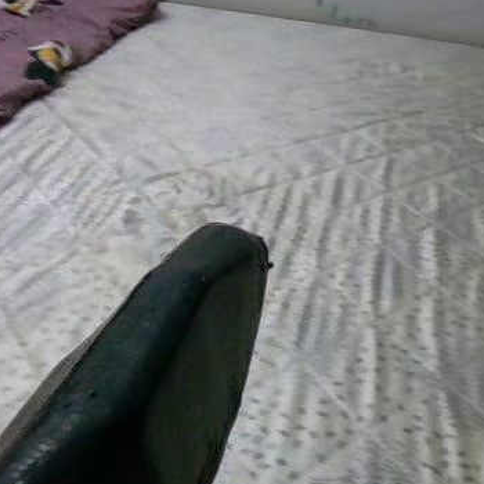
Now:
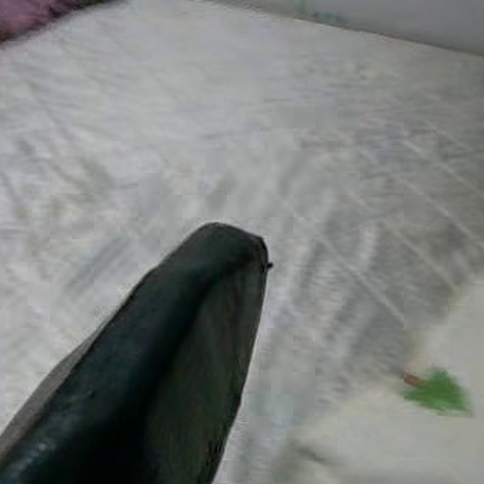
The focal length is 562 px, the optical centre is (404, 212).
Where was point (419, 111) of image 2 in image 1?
[473, 105]
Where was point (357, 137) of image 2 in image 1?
[429, 134]
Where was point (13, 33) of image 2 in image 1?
[84, 56]
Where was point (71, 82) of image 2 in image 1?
[155, 99]
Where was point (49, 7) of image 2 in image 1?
[109, 29]
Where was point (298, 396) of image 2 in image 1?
[471, 358]
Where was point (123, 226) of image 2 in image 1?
[262, 226]
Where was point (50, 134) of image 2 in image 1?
[160, 149]
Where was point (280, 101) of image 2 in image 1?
[348, 104]
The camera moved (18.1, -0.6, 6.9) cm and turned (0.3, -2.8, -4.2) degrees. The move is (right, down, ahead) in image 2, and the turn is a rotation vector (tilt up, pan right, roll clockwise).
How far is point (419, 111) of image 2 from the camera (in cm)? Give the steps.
In image 1: (473, 105)
Lens distortion: small
Without the rotation = (473, 105) rotated by (-0.3, 2.8, 4.2) degrees = (509, 114)
Parallax in x = 509 − 419 = 90 px
Pixels from centre = 509 − 404 = 105 px
Depth = (focal length × move right − pixels from centre × move ahead) ÷ parallax = (562 × 18.1 − 105 × 6.9) ÷ 90 = (10172.2 − 724.5) ÷ 90 = 9447.7 ÷ 90 = 105.0 cm
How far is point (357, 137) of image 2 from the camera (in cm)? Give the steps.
In image 1: (429, 134)
Lens distortion: small
Without the rotation = (429, 134) rotated by (-0.3, 2.8, 4.2) degrees = (462, 140)
Parallax in x = 462 − 357 = 105 px
Pixels from centre = 462 − 404 = 58 px
Depth = (focal length × move right − pixels from centre × move ahead) ÷ parallax = (562 × 18.1 − 58 × 6.9) ÷ 105 = (10172.2 − 400.2) ÷ 105 = 9772 ÷ 105 = 93.1 cm
